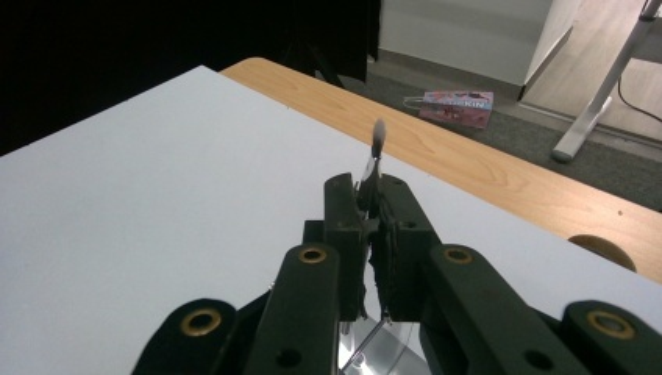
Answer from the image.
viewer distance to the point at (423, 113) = 1.509 metres
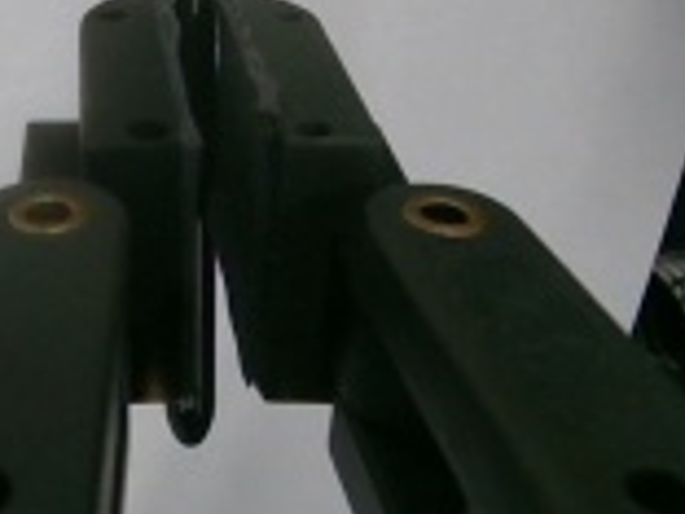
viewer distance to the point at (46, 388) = 0.060 metres
